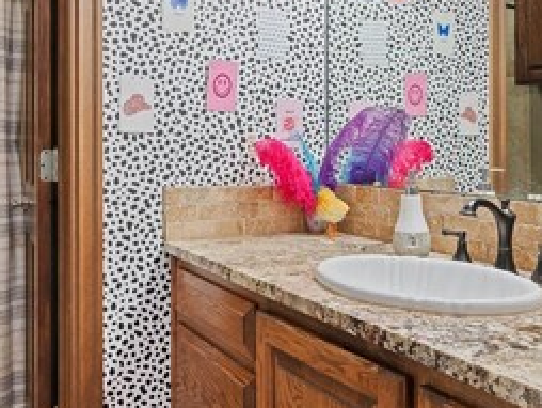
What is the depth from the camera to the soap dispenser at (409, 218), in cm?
153.6
